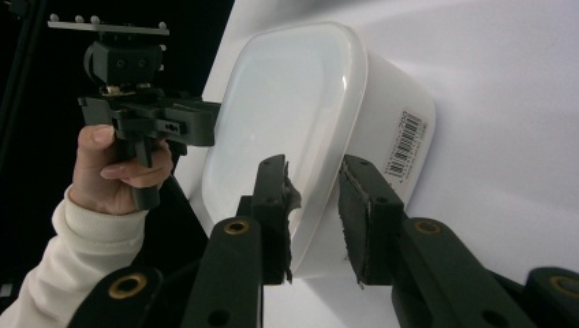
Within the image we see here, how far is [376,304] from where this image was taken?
0.475 ft

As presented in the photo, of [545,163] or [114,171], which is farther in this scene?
[114,171]

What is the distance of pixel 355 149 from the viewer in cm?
10.0

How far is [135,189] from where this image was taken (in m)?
0.281

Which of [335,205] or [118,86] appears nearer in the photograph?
[335,205]

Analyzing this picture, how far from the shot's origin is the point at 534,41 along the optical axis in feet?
0.379

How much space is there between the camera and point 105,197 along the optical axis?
286 millimetres

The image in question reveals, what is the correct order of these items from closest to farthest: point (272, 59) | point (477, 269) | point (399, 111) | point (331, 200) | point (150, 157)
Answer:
1. point (477, 269)
2. point (331, 200)
3. point (399, 111)
4. point (272, 59)
5. point (150, 157)

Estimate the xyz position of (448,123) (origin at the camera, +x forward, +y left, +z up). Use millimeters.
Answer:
(136, -74, 18)

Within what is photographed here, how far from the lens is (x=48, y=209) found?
3.359ft

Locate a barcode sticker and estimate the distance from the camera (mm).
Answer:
(404,151), 124 mm

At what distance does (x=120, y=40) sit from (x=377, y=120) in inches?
8.93

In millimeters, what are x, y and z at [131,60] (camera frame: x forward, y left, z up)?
(239, 127, 83)

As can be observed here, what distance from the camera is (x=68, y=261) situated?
0.316 meters

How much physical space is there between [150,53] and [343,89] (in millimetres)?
215

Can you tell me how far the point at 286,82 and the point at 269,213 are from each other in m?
0.065

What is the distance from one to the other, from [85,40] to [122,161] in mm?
906

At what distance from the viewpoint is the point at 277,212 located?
2.82 inches
